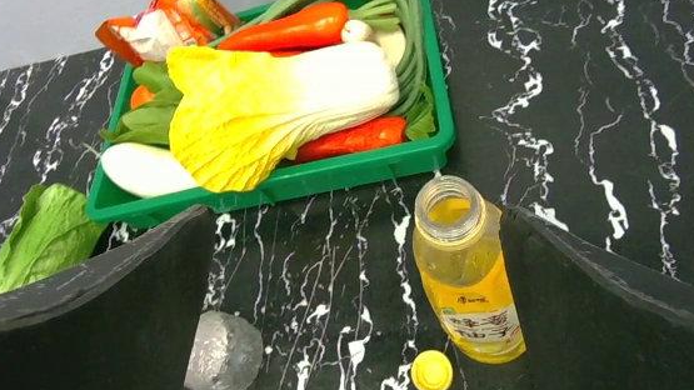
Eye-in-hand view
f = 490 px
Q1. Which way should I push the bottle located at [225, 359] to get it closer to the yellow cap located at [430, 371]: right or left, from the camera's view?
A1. Right

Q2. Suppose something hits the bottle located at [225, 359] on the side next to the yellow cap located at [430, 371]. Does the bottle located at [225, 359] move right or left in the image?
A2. Left

